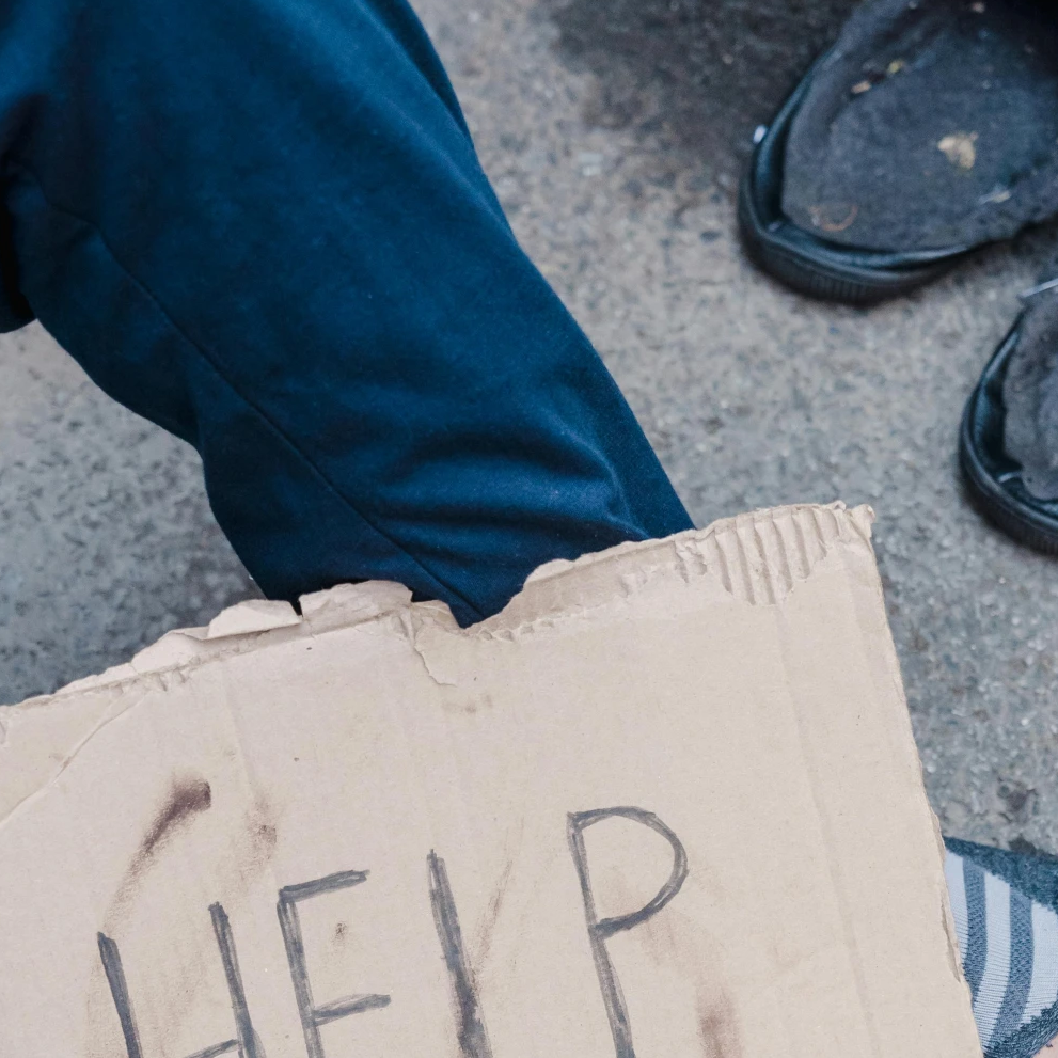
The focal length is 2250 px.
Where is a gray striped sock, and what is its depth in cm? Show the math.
Position in the image: (1003, 950)
Opposite edges: (973, 859), (1020, 1030)
Apparent size = √((1020 - 973)² + (1030 - 859)²) = 177 px
True size ≈ 5.8 cm
Depth = focal length × true size / apparent size = 2250 × 5.8 / 177 = 73.7 cm
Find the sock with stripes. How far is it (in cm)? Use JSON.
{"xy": [1047, 952], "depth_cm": 74.4}
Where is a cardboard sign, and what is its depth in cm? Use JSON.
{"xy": [445, 978], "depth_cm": 69.1}
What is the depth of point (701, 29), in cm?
87.6
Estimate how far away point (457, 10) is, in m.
0.88
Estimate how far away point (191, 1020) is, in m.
0.69
